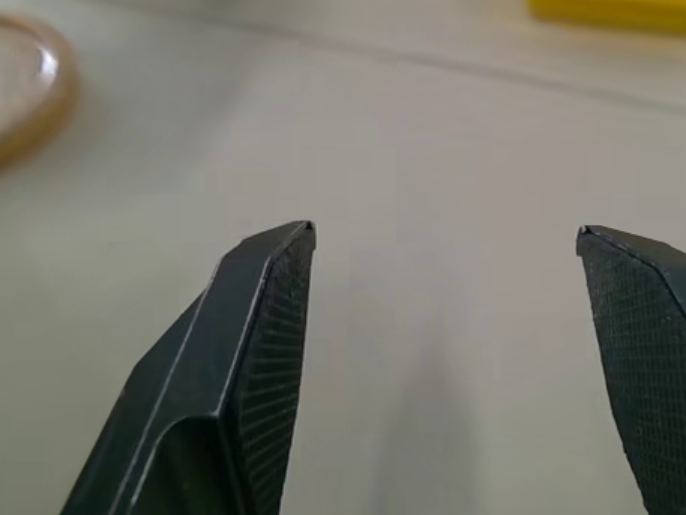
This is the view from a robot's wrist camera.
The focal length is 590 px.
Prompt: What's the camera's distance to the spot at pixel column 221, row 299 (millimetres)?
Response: The spot at pixel column 221, row 299 sits about 73 millimetres away.

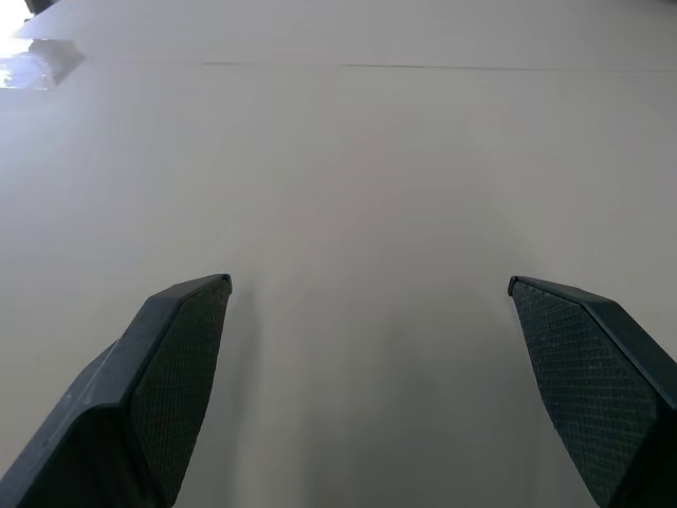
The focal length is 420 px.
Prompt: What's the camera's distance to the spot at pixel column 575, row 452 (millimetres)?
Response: The spot at pixel column 575, row 452 sits about 73 millimetres away.

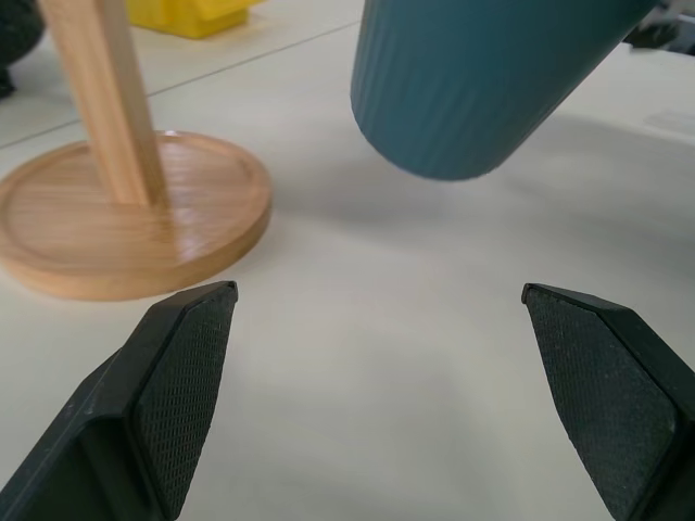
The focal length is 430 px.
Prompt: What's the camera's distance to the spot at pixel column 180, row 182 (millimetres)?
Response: The spot at pixel column 180, row 182 sits about 230 millimetres away.

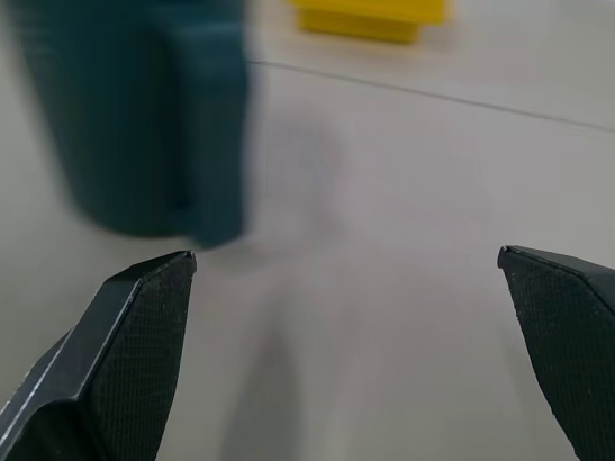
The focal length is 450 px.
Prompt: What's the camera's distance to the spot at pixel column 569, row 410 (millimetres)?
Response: The spot at pixel column 569, row 410 sits about 74 millimetres away.

